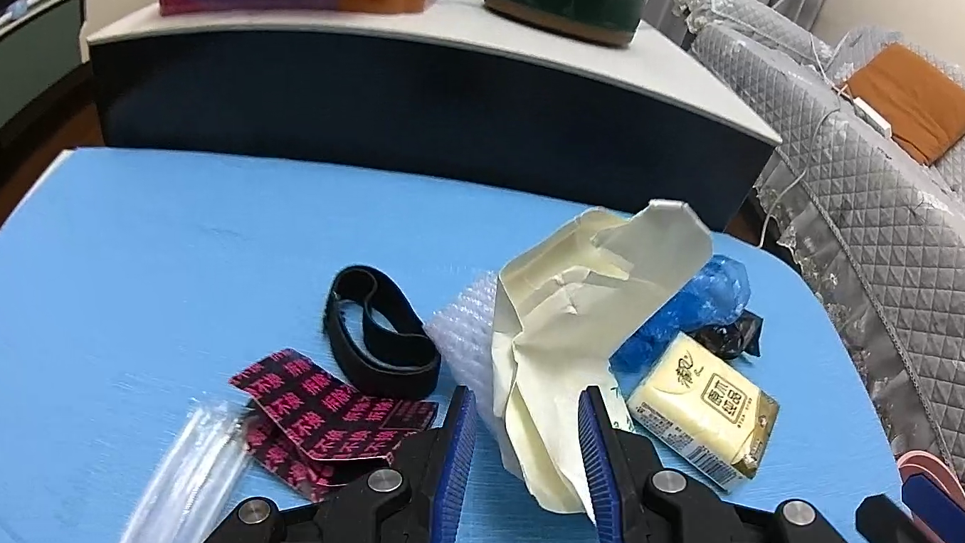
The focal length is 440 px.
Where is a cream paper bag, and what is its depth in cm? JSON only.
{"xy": [569, 302], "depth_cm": 14.9}
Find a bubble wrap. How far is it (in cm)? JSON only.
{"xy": [458, 327], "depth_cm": 17.2}
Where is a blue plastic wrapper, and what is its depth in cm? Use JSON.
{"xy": [715, 295], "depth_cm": 21.5}
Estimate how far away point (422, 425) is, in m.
0.164
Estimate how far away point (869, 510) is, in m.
0.115
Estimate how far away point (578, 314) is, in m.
0.152
